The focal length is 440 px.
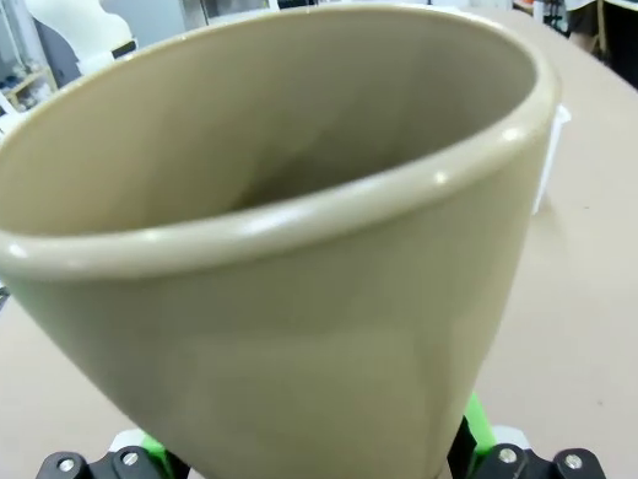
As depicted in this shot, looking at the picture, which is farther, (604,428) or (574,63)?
(574,63)

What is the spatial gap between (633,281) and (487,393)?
118mm

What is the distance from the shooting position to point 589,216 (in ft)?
0.842

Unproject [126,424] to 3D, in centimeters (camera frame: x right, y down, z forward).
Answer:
(-9.3, 8.9, 19.0)

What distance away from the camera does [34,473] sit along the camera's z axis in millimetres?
168

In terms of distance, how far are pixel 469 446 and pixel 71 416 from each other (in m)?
0.196

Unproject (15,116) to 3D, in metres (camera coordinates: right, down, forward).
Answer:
(-0.804, -0.334, 0.964)

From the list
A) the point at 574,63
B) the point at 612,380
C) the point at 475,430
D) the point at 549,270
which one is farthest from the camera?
the point at 574,63

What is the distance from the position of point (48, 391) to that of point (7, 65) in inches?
143.60

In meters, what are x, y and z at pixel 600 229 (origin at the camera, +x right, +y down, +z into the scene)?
(0.180, -0.008, 0.246)

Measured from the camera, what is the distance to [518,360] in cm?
18.8

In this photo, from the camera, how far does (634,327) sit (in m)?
0.187

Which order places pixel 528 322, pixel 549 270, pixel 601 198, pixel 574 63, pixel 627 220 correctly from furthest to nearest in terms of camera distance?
pixel 574 63 → pixel 601 198 → pixel 627 220 → pixel 549 270 → pixel 528 322

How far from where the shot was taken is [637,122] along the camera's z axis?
13.70 inches

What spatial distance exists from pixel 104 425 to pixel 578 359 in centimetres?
23.1

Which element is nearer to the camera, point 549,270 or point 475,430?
point 475,430

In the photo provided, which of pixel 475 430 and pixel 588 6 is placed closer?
pixel 475 430

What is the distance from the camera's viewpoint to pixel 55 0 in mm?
548

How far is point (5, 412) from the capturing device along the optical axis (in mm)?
199

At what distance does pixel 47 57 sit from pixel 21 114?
155.46 inches

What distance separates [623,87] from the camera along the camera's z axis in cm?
41.3

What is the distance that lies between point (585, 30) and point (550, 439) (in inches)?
85.58

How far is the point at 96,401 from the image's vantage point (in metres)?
0.202
